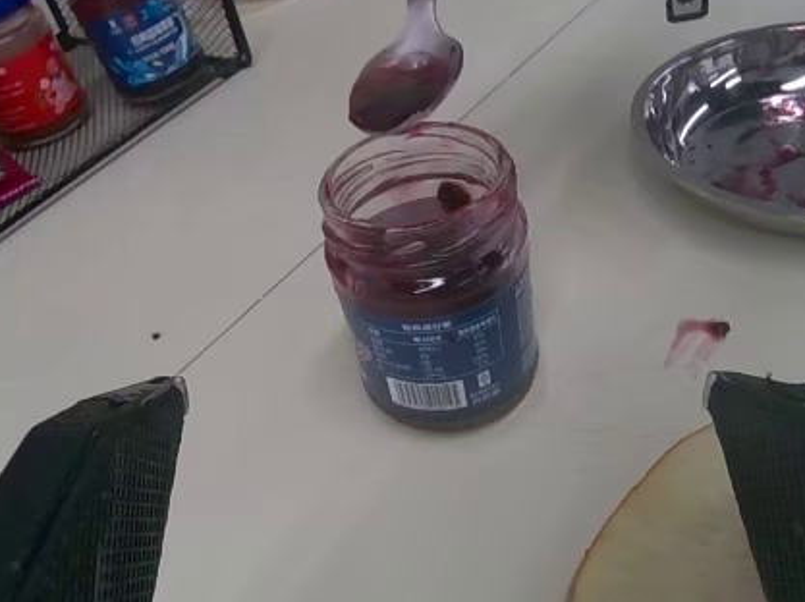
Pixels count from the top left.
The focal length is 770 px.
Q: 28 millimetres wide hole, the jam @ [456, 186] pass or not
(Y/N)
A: N.
